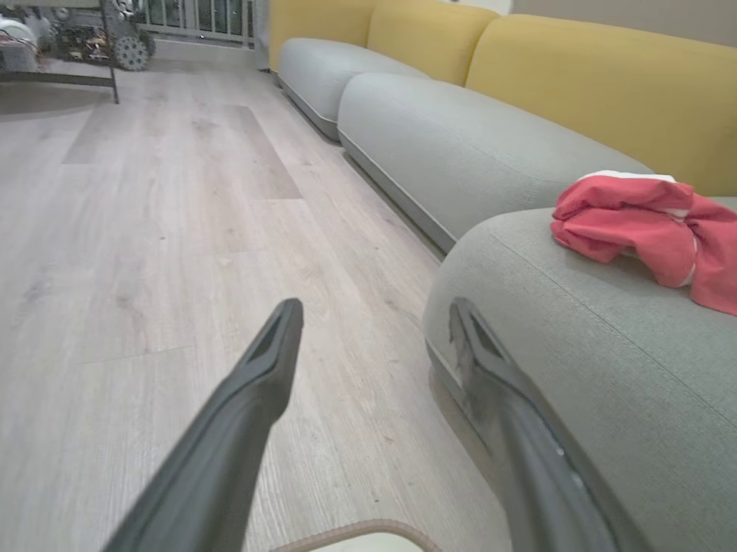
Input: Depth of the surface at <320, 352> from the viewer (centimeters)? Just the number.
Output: 74.8
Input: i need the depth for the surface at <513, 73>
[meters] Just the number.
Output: 1.496
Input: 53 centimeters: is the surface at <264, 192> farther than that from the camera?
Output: yes
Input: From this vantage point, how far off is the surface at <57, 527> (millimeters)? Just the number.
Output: 457
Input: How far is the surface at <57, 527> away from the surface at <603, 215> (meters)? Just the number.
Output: 0.761
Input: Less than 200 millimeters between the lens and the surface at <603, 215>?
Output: no
